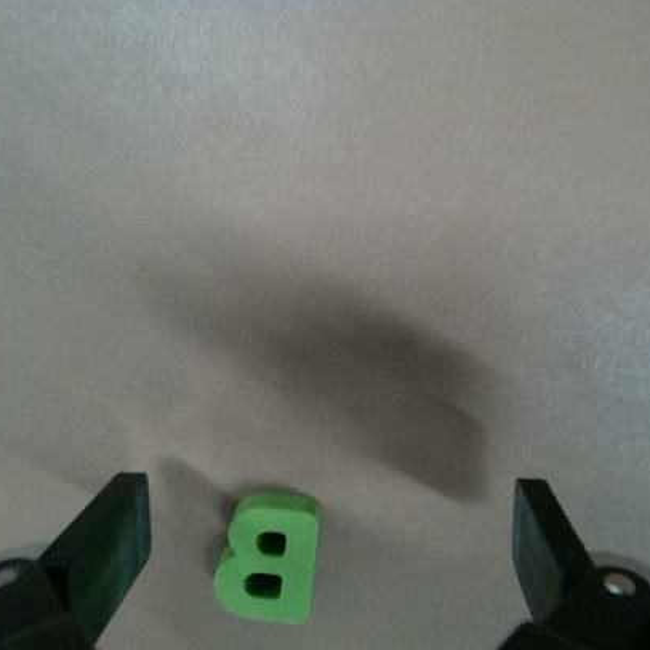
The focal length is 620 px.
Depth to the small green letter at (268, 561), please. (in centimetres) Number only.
15.6

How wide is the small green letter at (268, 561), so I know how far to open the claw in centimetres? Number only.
2.4

